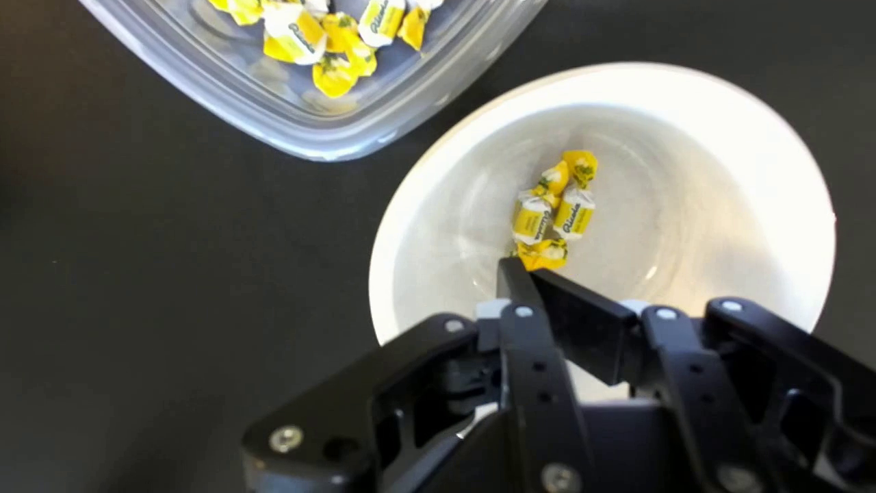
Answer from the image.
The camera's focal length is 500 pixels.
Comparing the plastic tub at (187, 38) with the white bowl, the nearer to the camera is the plastic tub.
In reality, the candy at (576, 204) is 0.6 in wide.
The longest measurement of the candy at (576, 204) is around 0.9 in.
